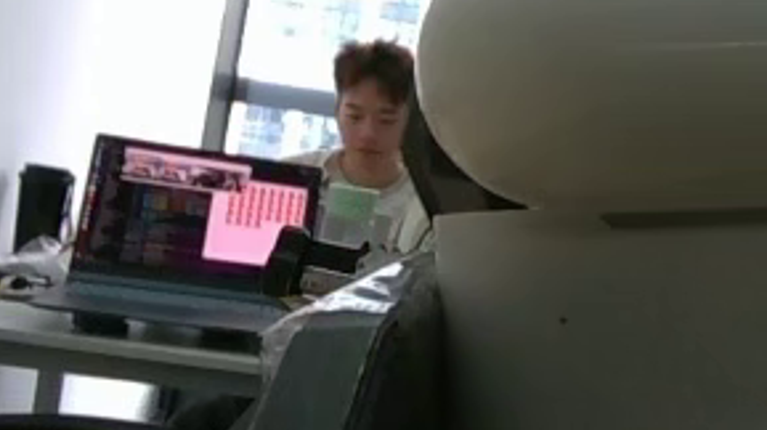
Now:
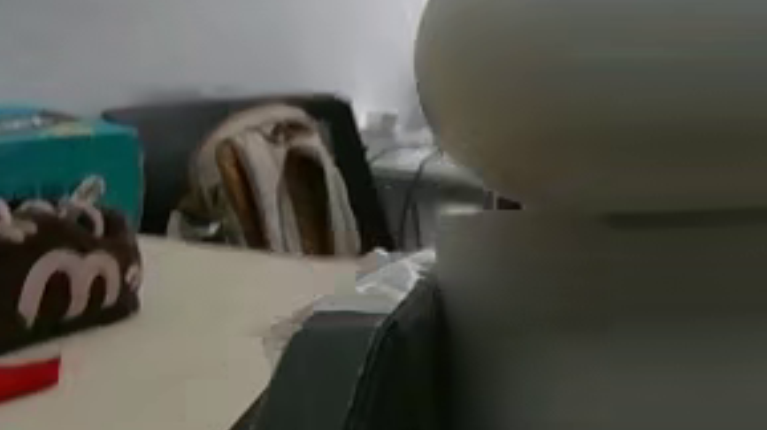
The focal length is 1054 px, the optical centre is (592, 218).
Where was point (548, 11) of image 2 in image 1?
moved
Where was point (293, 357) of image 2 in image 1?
on the gripper
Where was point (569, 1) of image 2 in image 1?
moved
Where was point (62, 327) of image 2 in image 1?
out of view
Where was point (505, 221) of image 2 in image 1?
on the gripper
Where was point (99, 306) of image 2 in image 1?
out of view
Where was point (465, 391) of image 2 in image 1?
on the gripper
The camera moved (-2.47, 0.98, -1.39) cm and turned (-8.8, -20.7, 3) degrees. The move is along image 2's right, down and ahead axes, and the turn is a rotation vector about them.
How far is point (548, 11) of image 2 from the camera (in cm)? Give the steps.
Match in image 1: it moved, so can't triangulate
Depth ≈ 7.7 cm
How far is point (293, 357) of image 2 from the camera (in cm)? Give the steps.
Match in image 1: it moves with the camera, so can't triangulate
Depth ≈ 7.8 cm
